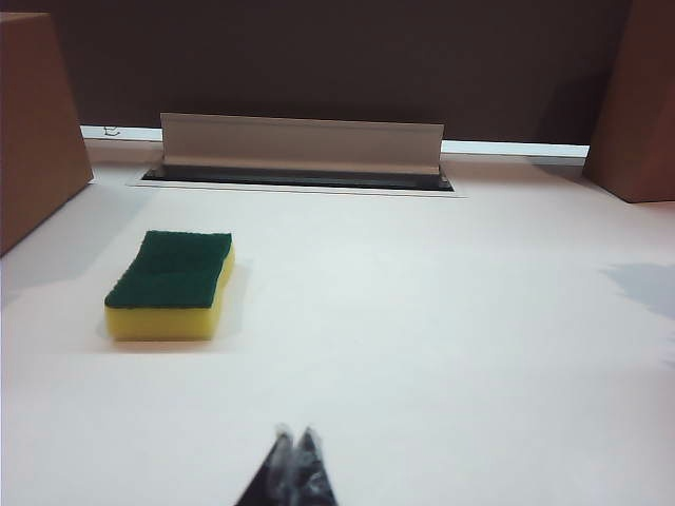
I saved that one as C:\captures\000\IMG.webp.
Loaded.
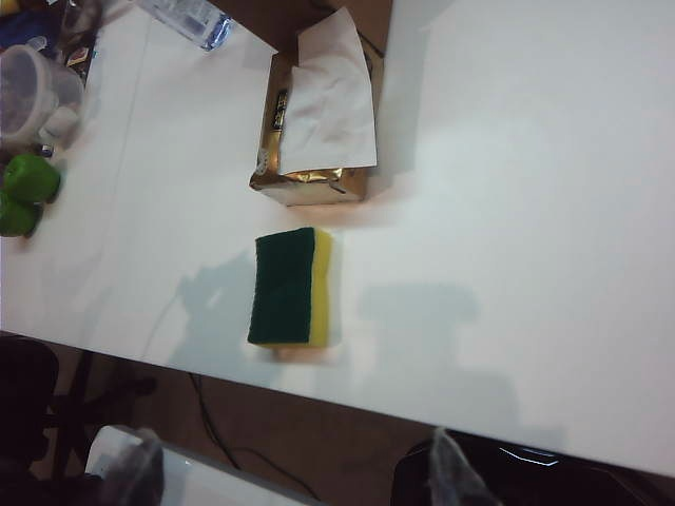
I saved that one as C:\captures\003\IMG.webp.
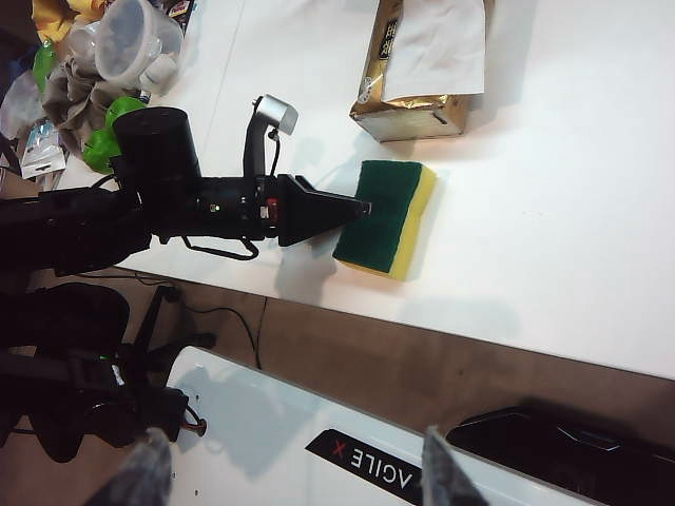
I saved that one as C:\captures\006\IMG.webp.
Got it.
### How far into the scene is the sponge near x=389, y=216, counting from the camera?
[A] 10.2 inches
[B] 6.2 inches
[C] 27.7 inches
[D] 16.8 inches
[D]

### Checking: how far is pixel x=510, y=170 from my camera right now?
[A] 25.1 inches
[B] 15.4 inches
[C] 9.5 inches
[B]

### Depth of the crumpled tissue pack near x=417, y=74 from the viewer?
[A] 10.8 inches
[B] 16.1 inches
[B]

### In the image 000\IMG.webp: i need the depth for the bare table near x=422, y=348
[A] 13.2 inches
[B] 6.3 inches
[A]

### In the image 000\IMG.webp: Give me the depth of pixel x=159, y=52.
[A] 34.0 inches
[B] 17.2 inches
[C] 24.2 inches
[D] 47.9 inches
[C]

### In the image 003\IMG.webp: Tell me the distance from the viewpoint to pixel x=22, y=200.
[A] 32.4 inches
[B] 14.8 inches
[A]

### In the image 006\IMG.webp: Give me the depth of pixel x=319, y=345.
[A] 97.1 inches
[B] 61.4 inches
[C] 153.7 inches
[B]

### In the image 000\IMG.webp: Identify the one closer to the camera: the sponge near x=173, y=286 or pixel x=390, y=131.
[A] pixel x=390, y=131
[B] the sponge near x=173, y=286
[B]

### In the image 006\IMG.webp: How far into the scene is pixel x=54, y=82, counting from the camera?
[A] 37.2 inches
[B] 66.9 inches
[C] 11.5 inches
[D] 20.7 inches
[A]

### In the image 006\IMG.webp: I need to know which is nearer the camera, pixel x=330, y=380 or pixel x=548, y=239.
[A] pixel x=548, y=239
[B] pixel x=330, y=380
[A]

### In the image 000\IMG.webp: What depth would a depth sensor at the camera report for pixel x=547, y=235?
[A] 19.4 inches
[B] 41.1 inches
[A]

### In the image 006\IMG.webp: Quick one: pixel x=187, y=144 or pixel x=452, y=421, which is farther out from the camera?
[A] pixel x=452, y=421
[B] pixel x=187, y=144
[A]

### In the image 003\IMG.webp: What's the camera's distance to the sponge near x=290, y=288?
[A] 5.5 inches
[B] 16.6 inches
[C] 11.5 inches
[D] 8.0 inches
[B]

